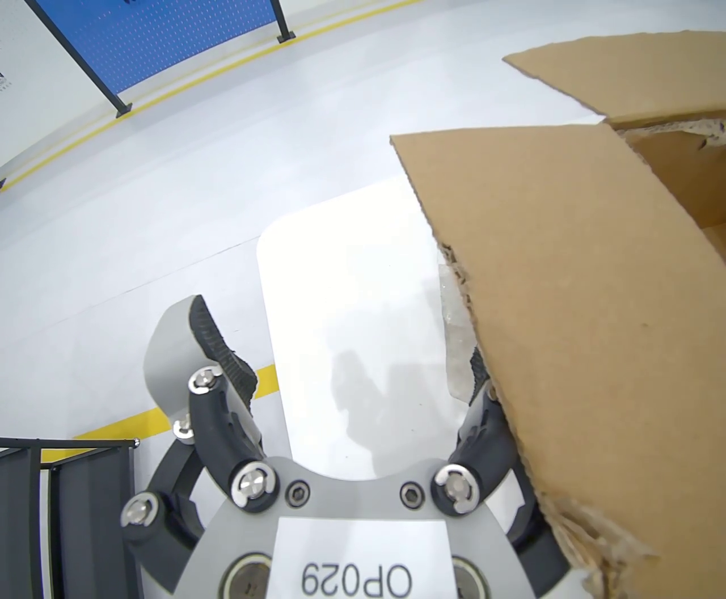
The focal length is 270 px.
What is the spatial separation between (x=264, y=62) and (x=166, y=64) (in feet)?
2.509

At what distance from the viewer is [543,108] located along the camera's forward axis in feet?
4.075

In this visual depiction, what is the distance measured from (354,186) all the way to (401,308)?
109.2cm

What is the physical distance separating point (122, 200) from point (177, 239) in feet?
1.986

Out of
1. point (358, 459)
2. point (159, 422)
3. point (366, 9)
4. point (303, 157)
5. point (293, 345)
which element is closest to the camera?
point (358, 459)

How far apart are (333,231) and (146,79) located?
2805 mm

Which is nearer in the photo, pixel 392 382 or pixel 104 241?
pixel 392 382

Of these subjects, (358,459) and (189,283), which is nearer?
(358,459)

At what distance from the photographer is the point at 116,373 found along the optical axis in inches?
41.32

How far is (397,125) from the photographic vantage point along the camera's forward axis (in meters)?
1.345

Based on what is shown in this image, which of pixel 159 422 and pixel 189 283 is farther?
pixel 189 283

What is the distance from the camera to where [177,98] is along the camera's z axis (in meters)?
1.895

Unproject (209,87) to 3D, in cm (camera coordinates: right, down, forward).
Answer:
(-103.9, -159.0, 187.7)

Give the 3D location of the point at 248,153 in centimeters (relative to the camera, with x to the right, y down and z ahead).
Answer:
(-57.1, -83.4, 145.9)

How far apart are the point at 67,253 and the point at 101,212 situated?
0.291 m

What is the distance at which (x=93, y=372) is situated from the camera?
107.2cm

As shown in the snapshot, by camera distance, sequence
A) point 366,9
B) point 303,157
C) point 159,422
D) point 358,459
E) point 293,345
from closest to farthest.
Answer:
point 358,459
point 293,345
point 159,422
point 303,157
point 366,9

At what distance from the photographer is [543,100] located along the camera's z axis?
126.4cm

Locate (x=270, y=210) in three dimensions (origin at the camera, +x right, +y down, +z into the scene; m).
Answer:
(-0.383, -0.445, 1.257)

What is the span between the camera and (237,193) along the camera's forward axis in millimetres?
1341

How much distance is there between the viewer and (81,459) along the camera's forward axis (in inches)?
34.99

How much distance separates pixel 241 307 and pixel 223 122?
1.336 m

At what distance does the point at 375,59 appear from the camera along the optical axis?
5.356 ft
